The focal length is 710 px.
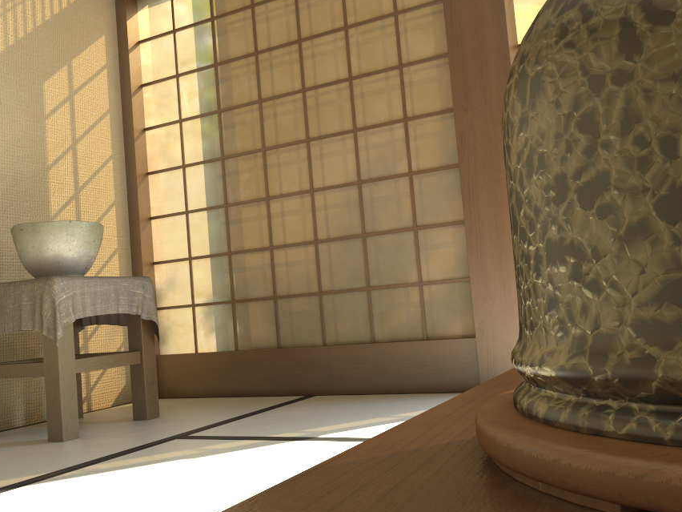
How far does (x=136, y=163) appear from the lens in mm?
3841

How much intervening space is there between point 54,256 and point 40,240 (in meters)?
0.08

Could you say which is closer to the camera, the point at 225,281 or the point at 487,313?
the point at 487,313

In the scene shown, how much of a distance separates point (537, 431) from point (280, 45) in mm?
3555

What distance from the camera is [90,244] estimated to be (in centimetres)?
282

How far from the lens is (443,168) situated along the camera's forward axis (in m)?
3.16

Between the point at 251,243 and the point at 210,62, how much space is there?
1.00m

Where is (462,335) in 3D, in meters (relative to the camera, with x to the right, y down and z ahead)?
(0.53, 0.35, 3.11)

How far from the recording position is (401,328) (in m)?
3.23

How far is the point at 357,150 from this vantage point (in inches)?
132

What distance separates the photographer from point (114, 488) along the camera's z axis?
5.62ft

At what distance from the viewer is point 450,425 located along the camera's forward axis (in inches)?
11.3

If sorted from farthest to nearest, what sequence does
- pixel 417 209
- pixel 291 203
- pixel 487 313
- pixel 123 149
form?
1. pixel 123 149
2. pixel 291 203
3. pixel 417 209
4. pixel 487 313

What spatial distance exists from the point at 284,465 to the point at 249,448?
310 millimetres

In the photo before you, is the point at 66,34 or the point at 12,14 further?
the point at 66,34

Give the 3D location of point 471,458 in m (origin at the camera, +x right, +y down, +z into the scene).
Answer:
(0.04, 0.06, 0.22)

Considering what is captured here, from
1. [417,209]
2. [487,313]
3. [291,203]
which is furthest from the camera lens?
[291,203]

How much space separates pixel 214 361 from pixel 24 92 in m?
1.59

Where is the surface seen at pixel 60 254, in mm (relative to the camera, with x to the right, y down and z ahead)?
(-1095, -6, 2740)

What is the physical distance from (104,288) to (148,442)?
0.69 meters

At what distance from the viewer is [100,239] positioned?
9.50ft

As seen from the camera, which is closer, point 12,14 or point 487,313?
point 487,313

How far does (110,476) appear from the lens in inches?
73.0
